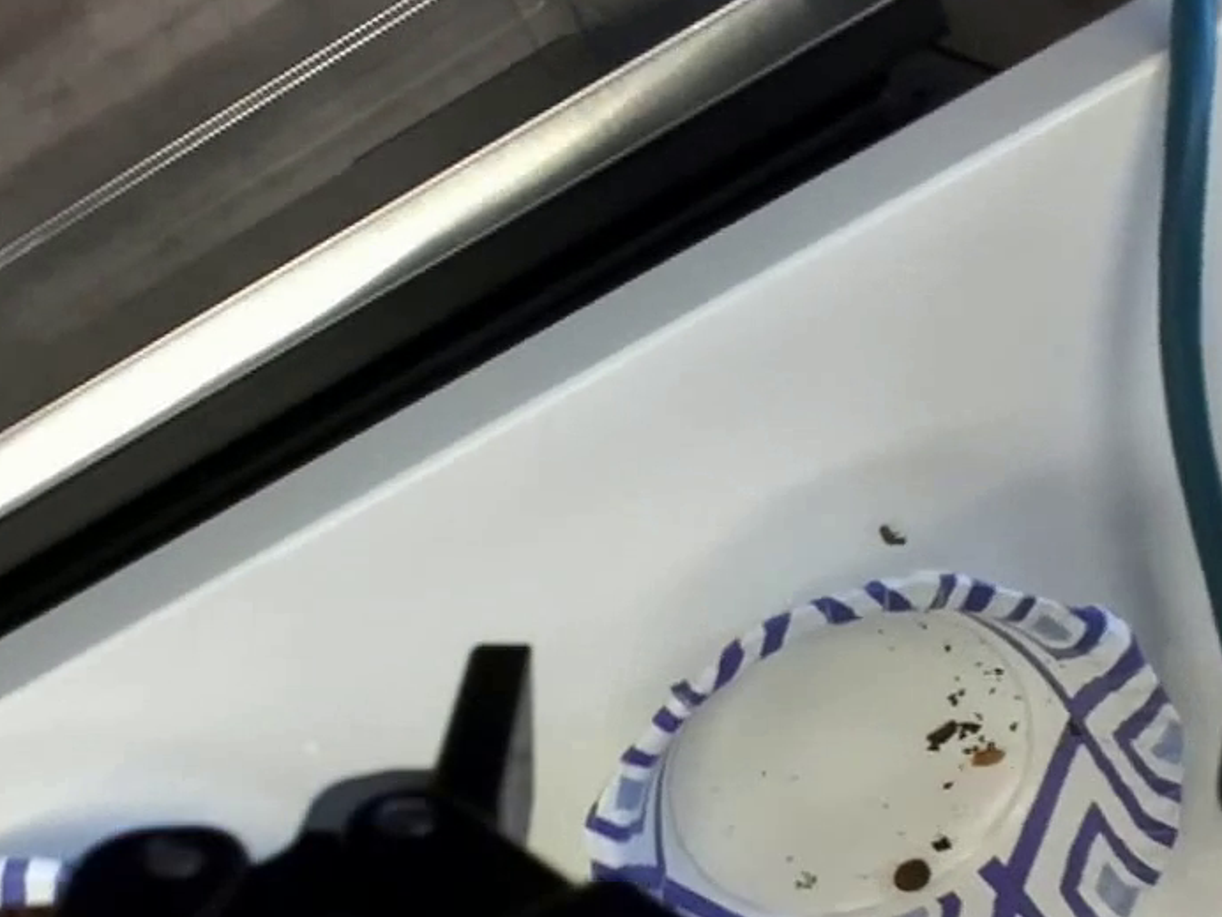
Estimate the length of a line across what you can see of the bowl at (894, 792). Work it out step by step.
Real size ≈ 13.9 cm
Edges: (601, 795), (1181, 767)
Size in pixels = √((1181 - 601)² + (795 - 767)²) = 581 px
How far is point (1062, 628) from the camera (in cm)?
28.6
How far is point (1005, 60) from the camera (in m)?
0.33
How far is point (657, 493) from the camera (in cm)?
30.0
